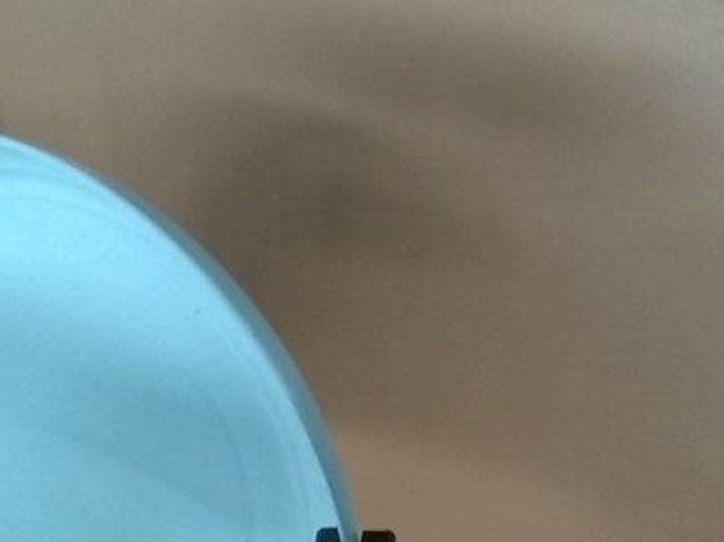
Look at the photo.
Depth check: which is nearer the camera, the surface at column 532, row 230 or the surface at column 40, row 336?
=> the surface at column 40, row 336
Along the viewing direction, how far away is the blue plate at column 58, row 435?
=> 0.208 m
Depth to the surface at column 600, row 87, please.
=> 0.371 m
